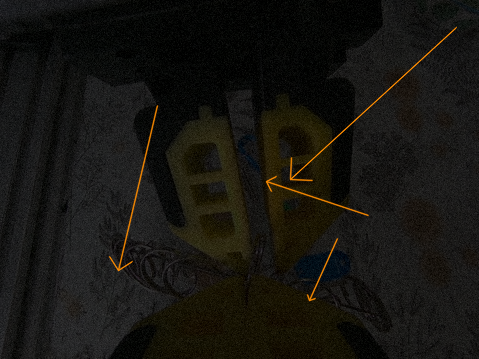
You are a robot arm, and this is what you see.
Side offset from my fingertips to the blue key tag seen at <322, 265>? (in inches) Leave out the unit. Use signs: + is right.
+2.5
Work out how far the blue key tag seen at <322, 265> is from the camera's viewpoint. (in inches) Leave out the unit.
9.2
